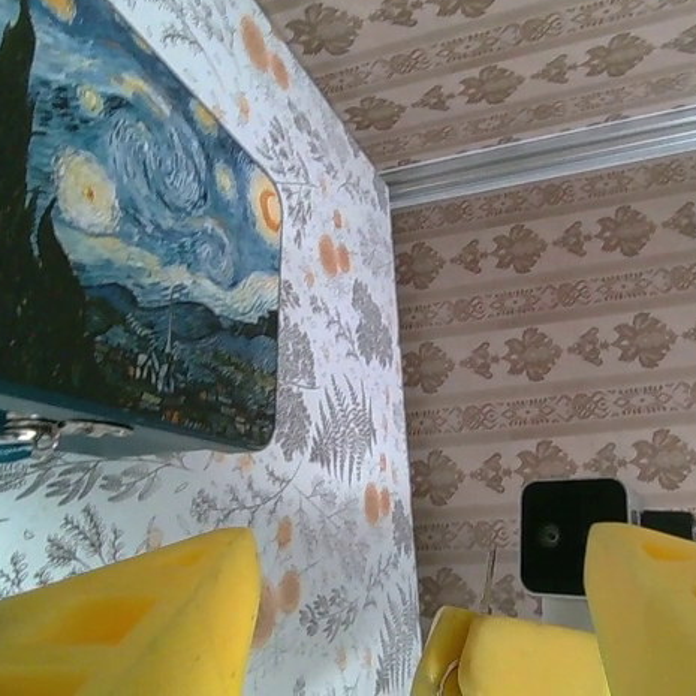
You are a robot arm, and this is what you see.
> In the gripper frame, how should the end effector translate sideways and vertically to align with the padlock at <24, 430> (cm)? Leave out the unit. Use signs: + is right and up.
[-11.7, -2.7]
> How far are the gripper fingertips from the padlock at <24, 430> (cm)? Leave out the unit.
14.0
